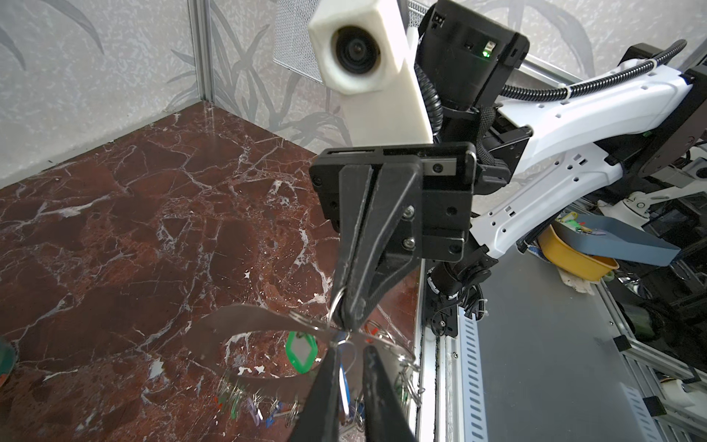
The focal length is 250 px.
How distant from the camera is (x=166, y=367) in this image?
0.31 m

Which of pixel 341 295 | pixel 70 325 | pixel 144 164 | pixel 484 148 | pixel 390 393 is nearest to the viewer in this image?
pixel 390 393

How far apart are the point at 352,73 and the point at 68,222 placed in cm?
52.7

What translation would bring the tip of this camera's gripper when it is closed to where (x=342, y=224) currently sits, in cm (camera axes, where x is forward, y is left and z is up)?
(3.5, 0.4, 4.9)

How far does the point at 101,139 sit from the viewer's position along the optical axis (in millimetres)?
521

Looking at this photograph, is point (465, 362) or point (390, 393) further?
point (465, 362)

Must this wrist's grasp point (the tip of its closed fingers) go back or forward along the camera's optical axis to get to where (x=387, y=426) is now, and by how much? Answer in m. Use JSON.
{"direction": "back", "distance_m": 0.035}

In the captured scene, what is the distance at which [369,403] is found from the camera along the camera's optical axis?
67 millimetres

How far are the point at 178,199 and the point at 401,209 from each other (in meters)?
0.50

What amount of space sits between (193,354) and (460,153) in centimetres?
38.5

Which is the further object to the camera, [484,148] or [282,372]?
[282,372]

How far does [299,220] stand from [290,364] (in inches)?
10.52

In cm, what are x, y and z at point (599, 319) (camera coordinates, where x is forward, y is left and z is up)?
(63.1, -62.9, -23.6)

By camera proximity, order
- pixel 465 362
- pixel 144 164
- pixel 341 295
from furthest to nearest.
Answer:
pixel 144 164 > pixel 465 362 > pixel 341 295

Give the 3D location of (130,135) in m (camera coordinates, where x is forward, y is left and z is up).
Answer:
(0.544, 0.486, 0.173)

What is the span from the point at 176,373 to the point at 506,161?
446 millimetres

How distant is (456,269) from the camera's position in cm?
43.9

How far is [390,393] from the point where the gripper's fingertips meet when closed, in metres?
0.03

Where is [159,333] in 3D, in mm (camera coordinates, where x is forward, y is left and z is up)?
(335, 261, -143)

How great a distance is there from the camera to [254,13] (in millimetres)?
616

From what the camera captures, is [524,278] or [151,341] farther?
[524,278]

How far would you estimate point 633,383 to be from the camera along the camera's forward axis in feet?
1.74

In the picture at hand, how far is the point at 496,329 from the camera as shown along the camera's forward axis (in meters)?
0.51

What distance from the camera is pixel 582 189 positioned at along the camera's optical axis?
0.34 m

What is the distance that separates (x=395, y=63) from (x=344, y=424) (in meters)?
0.38

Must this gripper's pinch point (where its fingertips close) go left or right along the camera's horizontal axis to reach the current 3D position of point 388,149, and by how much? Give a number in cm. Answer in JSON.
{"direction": "right", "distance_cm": 2.4}

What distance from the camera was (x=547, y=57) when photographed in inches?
20.26
